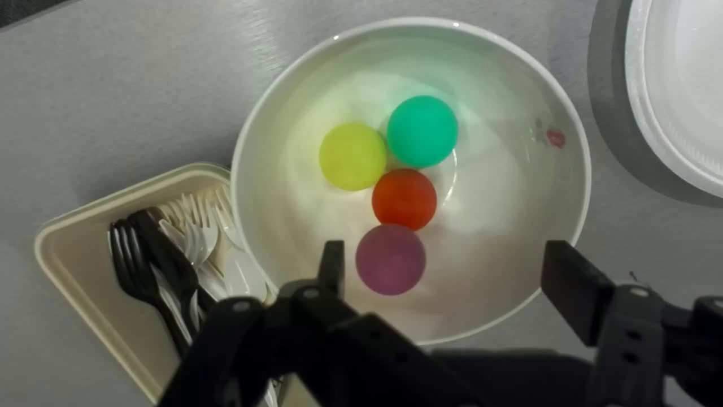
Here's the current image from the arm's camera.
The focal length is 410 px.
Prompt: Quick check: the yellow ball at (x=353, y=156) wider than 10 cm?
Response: no

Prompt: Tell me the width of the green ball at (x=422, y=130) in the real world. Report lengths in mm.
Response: 40 mm

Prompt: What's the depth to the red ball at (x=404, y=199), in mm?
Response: 242 mm

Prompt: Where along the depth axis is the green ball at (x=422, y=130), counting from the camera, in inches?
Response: 9.0 in

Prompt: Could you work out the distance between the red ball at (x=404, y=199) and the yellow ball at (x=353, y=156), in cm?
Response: 3.8 cm

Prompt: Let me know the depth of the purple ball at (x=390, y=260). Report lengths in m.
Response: 0.222 m

